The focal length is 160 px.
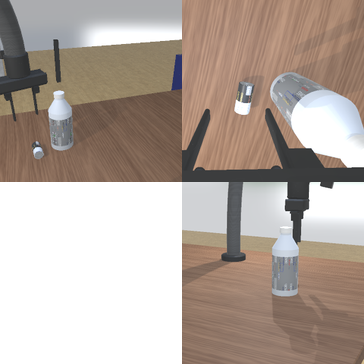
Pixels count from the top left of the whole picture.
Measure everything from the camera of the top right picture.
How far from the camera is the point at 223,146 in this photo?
299 mm

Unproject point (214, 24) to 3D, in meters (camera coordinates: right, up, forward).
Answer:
(-0.094, 0.105, 0.229)

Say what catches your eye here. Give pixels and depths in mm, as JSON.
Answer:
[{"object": "battery", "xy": [244, 98], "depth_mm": 252}, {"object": "bottle", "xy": [325, 121], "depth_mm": 161}]

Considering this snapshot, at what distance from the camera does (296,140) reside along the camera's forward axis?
33.3cm

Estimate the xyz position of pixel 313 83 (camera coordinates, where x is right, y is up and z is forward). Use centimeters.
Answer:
(4.8, 1.0, 21.6)

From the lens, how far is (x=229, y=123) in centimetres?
28.8

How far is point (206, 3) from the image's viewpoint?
0.216 meters

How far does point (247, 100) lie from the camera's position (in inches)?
10.07

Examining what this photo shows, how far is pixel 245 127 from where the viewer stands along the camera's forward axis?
29.8 cm

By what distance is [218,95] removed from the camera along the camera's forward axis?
266 mm

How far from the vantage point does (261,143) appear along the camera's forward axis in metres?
0.317
